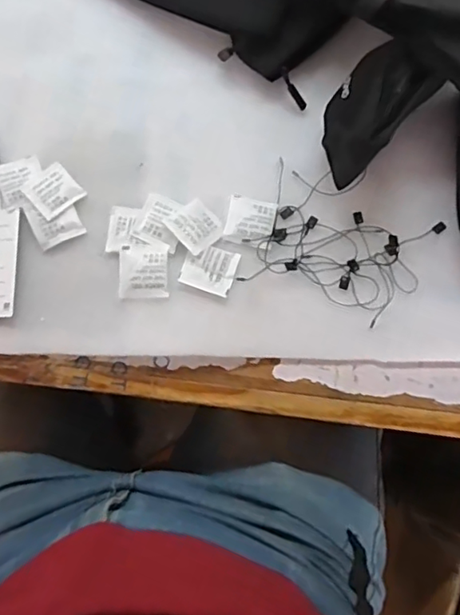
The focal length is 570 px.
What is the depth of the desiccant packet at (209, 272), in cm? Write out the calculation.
Edge pixels: (184, 260), (234, 277)
True size ≈ 4.3 cm
Size in pixels = √((234 − 184)² + (277 − 260)²) = 53 px
Distance from the camera = focal length × true size ÷ size in pixels = 570 × 4.3 ÷ 53 = 46.2 cm
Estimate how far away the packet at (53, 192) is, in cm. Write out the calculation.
Edge pixels: (35, 208), (71, 176)
True size ≈ 4.1 cm
Size in pixels = √((71 − 35)² + (208 − 176)²) = 48 px
Distance from the camera = focal length × true size ÷ size in pixels = 570 × 4.1 ÷ 48 = 48.7 cm
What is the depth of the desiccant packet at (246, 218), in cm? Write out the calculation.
Edge pixels: (226, 216), (274, 226)
True size ≈ 4.0 cm
Size in pixels = √((274 − 226)² + (226 − 216)²) = 49 px
Distance from the camera = focal length × true size ÷ size in pixels = 570 × 4.0 ÷ 49 = 46.5 cm
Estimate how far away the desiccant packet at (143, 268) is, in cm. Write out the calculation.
Edge pixels: (143, 244), (143, 299)
True size ≈ 4.4 cm
Size in pixels = 299 − 244 = 55 px
Distance from the camera = focal length × true size ÷ size in pixels = 570 × 4.4 ÷ 55 = 45.6 cm
